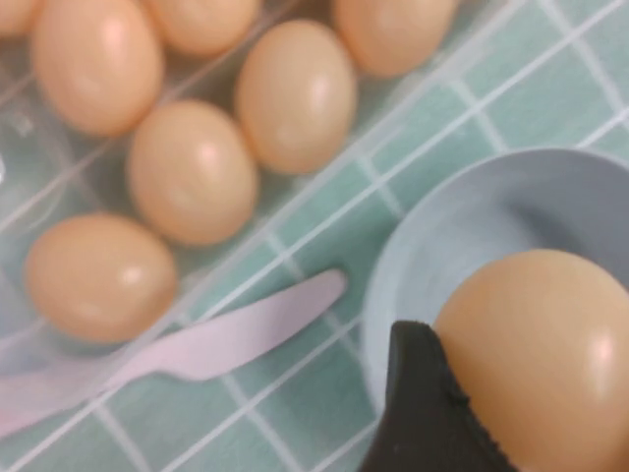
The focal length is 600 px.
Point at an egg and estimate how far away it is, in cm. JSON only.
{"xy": [296, 88], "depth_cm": 20.0}
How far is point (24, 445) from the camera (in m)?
0.257
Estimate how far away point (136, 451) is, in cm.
25.8
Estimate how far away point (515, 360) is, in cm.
10.2
